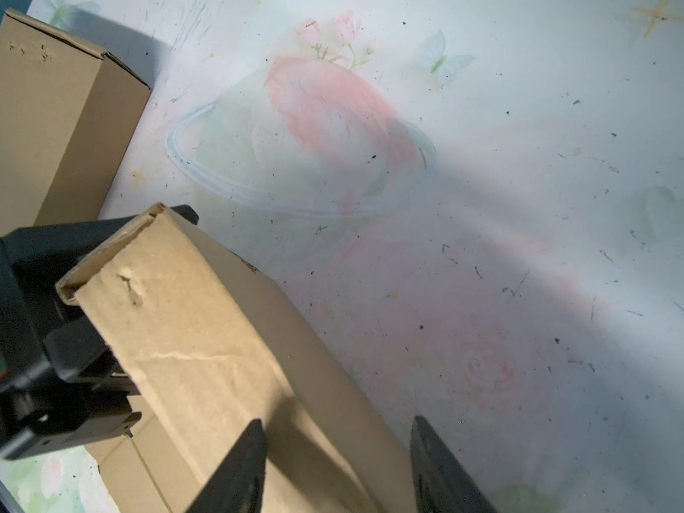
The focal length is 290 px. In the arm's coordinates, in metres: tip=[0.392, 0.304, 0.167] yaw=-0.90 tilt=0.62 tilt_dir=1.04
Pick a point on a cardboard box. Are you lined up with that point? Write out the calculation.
Cardboard box: at (223, 357)
Going straight down, the gripper lands at: (331, 434)
Offset right in the picture ≈ -0.039 m
Offset up in the picture ≈ 0.022 m
Picture right, in the arm's axes = (cos(yaw), sin(yaw)) = (cos(-0.90), sin(-0.90)) = (0.622, -0.783)
Picture up, in the arm's axes = (-sin(yaw), cos(yaw)) = (0.783, 0.622)
Move = offset right × picture right + offset up × picture up = -0.039 × (0.622, -0.783) + 0.022 × (0.783, 0.622) = (-0.007, 0.044) m
Goal = tip + move = (0.392, 0.304) + (-0.007, 0.044) = (0.385, 0.348) m
Length of the move = √((-0.007)² + 0.044²) = 0.045 m
Lined up (within 0.02 m)? 0.045 ≥ 0.02, so no
